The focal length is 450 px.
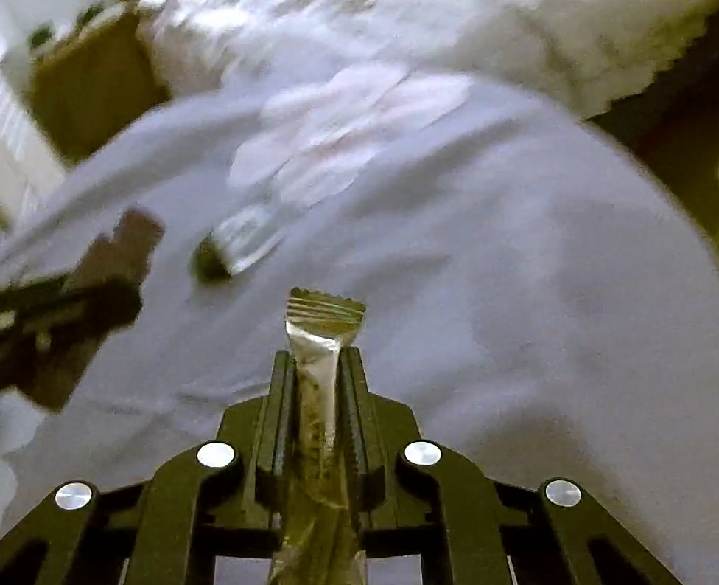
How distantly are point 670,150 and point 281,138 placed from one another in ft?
3.354

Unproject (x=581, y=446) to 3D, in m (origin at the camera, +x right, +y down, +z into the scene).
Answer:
(0.076, 0.052, 0.135)

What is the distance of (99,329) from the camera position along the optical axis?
0.431 ft

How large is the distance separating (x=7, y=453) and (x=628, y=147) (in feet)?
3.153

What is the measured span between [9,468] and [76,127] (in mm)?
1943

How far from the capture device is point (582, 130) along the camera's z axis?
0.779ft

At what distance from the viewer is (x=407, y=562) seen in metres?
0.136

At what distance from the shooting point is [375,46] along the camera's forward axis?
0.519 meters

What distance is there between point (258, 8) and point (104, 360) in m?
1.188

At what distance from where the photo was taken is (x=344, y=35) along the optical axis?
571mm

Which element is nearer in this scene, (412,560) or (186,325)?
(412,560)

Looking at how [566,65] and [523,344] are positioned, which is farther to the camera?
[566,65]

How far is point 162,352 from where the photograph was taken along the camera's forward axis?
0.224 m

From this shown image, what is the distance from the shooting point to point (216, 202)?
29.0 centimetres

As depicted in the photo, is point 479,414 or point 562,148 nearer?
point 479,414

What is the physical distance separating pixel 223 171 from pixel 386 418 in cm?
26.3

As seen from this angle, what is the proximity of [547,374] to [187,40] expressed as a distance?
1.337m

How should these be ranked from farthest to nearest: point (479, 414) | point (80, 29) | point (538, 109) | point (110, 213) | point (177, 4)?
point (80, 29) > point (177, 4) > point (110, 213) > point (538, 109) > point (479, 414)

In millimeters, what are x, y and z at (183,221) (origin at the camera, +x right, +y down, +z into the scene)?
(-118, -47, 288)

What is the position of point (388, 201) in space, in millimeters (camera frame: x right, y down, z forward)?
(16, -48, 241)

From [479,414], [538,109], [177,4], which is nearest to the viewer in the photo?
[479,414]

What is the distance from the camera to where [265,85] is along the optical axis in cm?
37.3

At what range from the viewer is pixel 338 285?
219 mm
